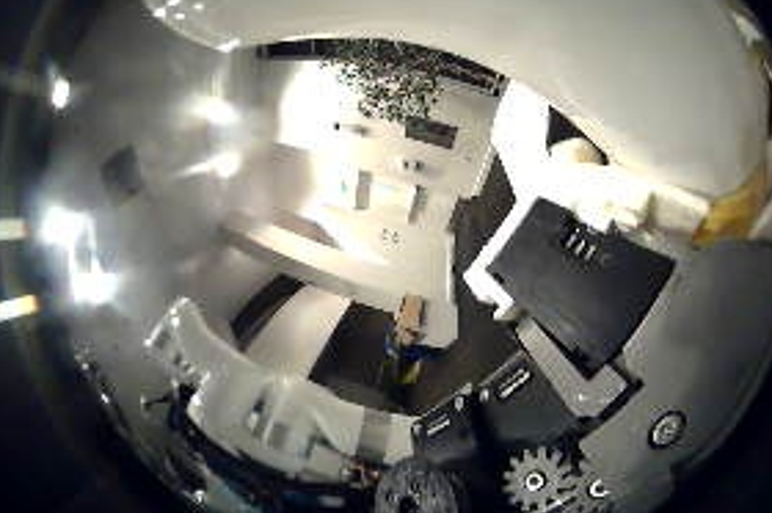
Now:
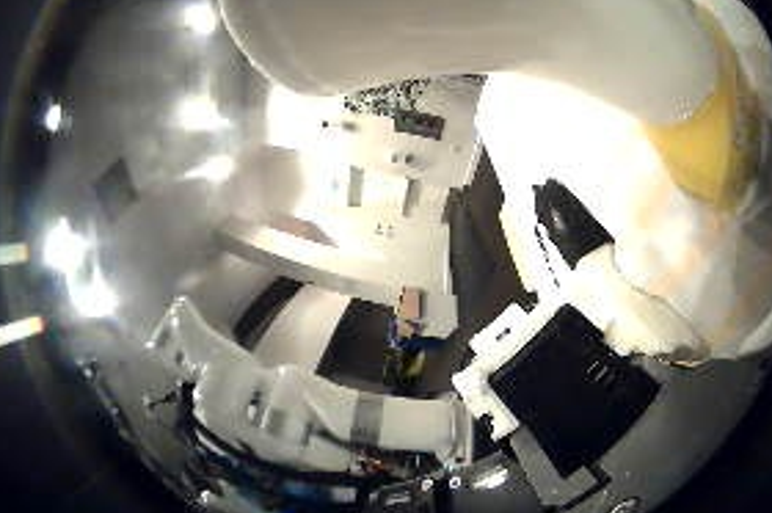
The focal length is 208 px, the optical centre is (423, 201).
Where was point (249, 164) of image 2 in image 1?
[257, 161]
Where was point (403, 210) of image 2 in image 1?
[409, 218]
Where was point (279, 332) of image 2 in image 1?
[277, 330]
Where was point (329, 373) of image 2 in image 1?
[325, 376]
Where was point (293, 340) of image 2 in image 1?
[290, 340]
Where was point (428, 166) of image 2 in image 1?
[438, 175]
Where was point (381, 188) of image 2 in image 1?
[389, 194]
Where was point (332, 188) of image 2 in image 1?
[340, 191]
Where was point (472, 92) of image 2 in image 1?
[488, 104]
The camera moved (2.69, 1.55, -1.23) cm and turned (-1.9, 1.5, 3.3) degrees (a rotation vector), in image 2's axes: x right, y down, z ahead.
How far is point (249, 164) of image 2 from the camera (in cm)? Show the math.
In image 1: (257, 161)
Lens distortion: too large to triangulate
Depth ≈ 339.3 cm
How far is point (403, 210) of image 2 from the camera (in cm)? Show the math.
In image 1: (409, 218)
Lens distortion: small
Corrected for the turn = (409, 218) rotated by (1.9, -1.5, -3.3) degrees = (404, 212)
Shift in y = 212 - 210 = 2 px, too small to triangulate
Depth ≈ 401.0 cm
